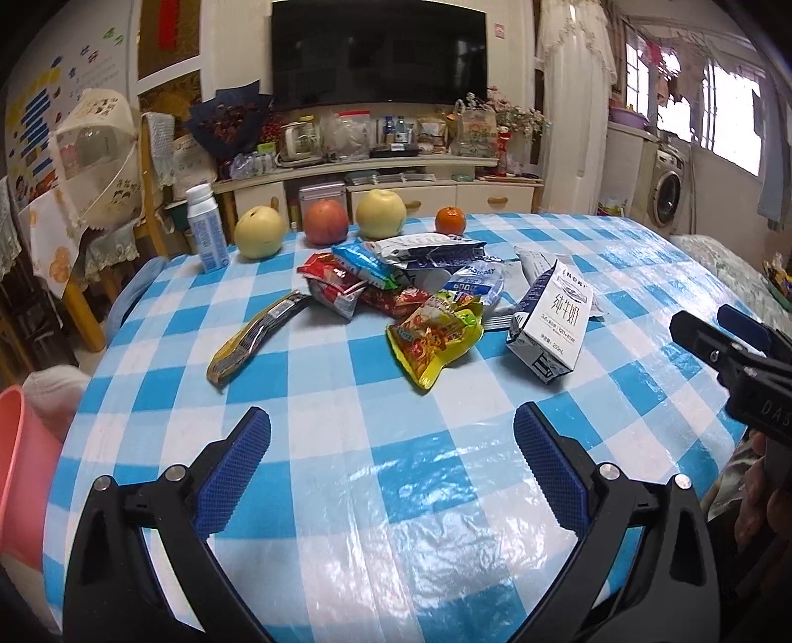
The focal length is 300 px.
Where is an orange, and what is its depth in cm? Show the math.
Position in the image: (451, 220)
Edges: (434, 221), (466, 221)
Span in the image = 466 - 434 = 32 px
Actual span ≈ 5.0 cm
Depth = focal length * actual span / span in the image = 300 * 5.0 / 32 = 46.9 cm
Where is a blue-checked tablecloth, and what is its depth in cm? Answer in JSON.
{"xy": [396, 520], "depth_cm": 13.9}
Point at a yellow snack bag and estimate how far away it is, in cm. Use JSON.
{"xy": [436, 339], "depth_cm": 23.7}
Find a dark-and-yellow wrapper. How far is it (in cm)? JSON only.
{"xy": [255, 337], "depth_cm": 24.5}
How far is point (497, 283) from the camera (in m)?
0.27
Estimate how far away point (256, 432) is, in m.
0.09
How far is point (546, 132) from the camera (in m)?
1.41
